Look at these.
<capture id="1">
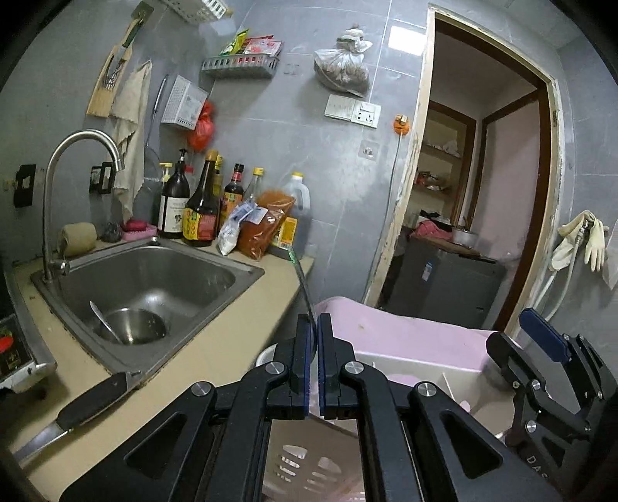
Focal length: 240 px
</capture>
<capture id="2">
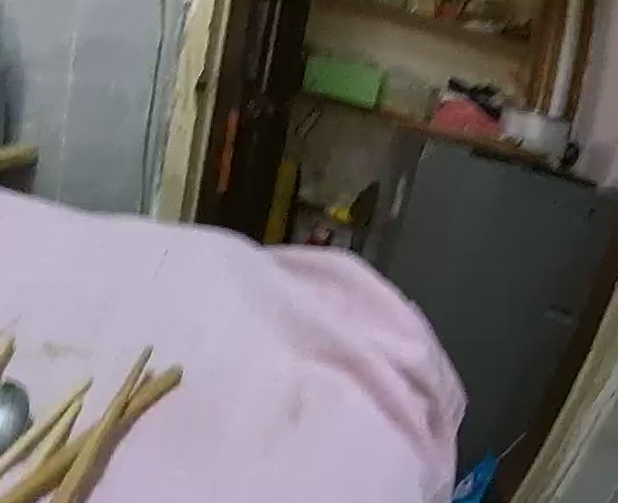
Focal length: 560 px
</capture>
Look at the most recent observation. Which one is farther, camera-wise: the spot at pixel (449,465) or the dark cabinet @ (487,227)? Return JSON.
{"value": "dark cabinet @ (487,227)"}
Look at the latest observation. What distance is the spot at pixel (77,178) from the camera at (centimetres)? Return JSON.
{"value_cm": 81}
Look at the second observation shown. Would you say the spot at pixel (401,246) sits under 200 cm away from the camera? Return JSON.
{"value": true}
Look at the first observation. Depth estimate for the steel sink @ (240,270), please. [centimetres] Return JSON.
{"value_cm": 53}
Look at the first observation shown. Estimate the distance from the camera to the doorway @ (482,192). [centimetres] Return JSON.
{"value_cm": 149}
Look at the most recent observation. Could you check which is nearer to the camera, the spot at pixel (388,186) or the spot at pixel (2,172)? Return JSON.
{"value": "spot at pixel (2,172)"}
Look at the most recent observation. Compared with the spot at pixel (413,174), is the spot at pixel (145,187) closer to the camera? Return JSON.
{"value": true}
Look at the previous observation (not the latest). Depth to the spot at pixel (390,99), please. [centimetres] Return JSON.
{"value_cm": 62}
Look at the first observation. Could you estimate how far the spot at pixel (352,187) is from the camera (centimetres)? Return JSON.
{"value_cm": 71}
